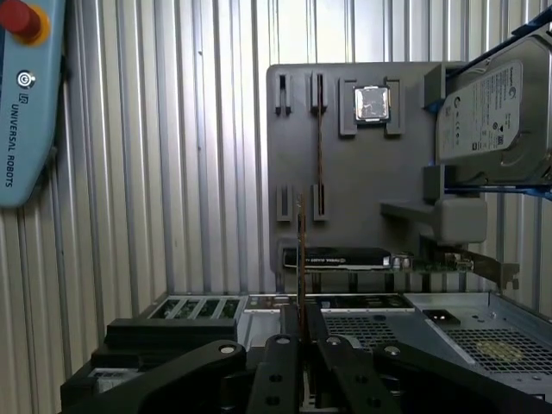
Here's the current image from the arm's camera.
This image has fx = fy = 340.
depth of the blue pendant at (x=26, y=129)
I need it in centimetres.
Approximately 32.0 centimetres

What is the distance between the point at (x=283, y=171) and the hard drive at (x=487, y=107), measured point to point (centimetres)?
Approximately 18.4 centimetres

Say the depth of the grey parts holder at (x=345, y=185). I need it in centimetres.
Approximately 35.0 centimetres

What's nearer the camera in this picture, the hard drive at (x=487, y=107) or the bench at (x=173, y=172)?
The hard drive

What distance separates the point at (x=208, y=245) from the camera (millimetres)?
Approximately 360 millimetres

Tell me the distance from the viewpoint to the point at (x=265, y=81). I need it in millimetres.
Approximately 348 millimetres

